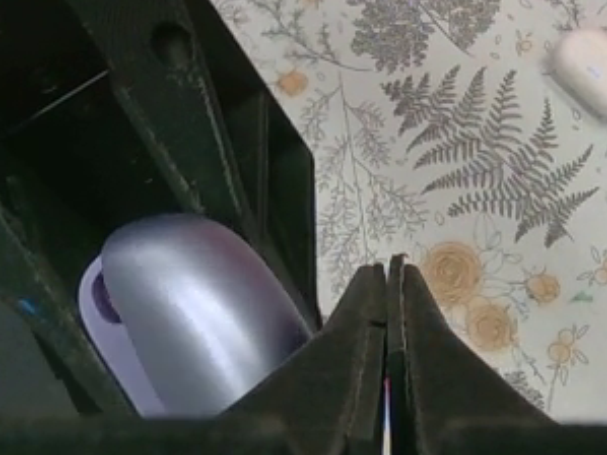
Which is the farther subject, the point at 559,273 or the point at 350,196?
the point at 350,196

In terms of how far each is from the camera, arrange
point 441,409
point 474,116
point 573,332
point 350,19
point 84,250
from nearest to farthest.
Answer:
point 441,409 → point 84,250 → point 573,332 → point 474,116 → point 350,19

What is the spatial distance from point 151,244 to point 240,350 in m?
0.02

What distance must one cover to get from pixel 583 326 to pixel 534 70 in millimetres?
168

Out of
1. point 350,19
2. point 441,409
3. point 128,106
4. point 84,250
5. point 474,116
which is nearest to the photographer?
point 441,409

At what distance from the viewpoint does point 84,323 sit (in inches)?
6.59

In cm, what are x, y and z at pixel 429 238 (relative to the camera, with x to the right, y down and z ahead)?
(7.9, 0.7, 49.7)

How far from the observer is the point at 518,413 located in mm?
80

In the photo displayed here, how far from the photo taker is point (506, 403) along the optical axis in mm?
82

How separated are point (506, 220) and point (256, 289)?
1.221 feet

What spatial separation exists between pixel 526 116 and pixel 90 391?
0.39 m

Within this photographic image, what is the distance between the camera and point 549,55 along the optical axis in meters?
0.50

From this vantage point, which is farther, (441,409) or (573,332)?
(573,332)

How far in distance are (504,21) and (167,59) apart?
403 mm

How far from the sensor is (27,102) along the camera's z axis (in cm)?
19.0

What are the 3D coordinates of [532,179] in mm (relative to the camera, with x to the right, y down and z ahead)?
(143, -30, 486)

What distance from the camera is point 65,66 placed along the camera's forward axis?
0.19 metres

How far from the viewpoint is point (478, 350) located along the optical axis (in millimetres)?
472

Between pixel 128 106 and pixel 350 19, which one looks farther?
pixel 350 19

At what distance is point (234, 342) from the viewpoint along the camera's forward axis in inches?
5.25

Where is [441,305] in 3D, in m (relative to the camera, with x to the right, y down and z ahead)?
(0.084, 0.047, 0.484)

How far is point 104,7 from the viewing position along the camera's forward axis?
15.8 cm

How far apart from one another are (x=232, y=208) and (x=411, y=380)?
0.08 m
